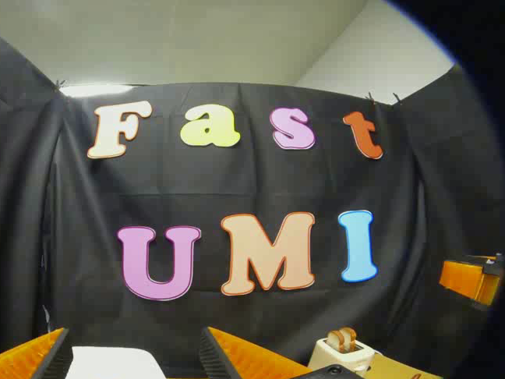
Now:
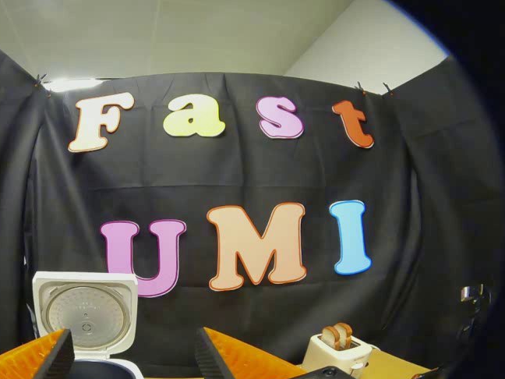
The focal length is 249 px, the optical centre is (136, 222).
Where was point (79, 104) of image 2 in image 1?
[97, 110]
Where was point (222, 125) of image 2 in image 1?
[237, 136]
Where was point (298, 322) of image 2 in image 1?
[305, 328]
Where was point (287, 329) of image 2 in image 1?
[295, 335]
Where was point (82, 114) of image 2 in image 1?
[101, 121]
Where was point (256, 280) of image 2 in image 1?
[266, 286]
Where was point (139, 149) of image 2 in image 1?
[156, 157]
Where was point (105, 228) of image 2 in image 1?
[122, 233]
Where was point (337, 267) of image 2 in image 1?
[344, 275]
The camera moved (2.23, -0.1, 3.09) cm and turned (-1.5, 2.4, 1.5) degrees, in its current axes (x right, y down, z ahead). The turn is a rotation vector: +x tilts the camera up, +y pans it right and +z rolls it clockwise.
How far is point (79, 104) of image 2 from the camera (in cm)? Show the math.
Match in image 1: (97, 110)
Lens distortion: too large to triangulate
Depth ≈ 101.2 cm
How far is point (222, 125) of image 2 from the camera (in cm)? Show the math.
Match in image 1: (237, 136)
Lens distortion: too large to triangulate
Depth ≈ 79.2 cm
